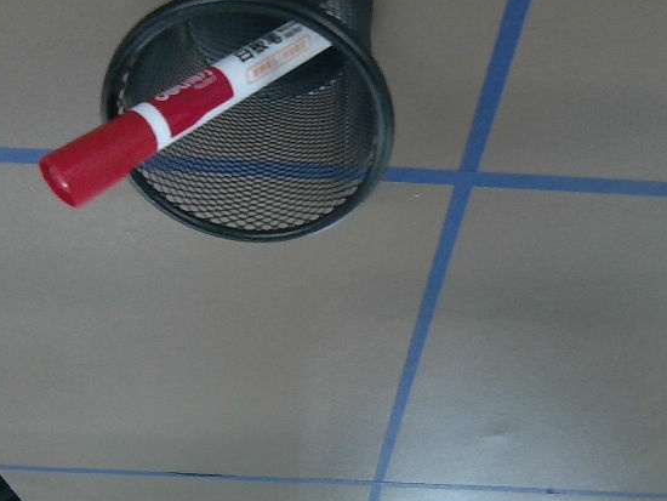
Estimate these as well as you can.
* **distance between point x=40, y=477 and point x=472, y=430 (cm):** 46.5
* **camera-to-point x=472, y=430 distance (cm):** 50.7
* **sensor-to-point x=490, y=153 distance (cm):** 30.3
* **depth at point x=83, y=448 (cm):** 55.9
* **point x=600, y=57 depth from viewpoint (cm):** 26.4
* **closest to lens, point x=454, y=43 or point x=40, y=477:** point x=454, y=43
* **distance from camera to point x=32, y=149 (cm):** 30.9
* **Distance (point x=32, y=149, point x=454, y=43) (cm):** 23.3
